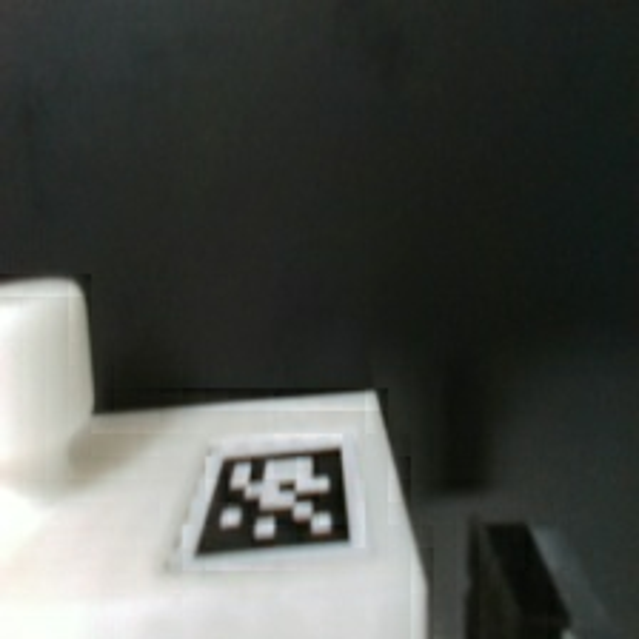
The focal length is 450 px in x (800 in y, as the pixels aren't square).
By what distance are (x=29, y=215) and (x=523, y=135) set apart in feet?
0.32

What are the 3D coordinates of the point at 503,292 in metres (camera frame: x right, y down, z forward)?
(0.037, -0.003, 0.094)

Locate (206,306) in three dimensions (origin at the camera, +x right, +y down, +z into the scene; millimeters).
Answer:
(-24, -1, 93)

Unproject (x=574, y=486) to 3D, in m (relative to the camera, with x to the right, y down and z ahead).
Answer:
(0.055, 0.021, 0.100)

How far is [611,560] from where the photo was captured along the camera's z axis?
0.10 m

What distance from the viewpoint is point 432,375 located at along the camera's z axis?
0.313 feet

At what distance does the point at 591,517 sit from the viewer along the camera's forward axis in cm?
10.1

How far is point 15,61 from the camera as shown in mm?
86

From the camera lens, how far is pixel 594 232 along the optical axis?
9.2 cm

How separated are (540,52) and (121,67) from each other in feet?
0.27

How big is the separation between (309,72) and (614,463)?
0.08m

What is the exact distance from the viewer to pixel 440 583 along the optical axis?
0.334 ft

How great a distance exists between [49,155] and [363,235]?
0.204ft

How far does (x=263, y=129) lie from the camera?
8.8cm

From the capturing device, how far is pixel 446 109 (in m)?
0.09

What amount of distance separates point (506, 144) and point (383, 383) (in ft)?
0.12

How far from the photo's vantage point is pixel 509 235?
0.302ft
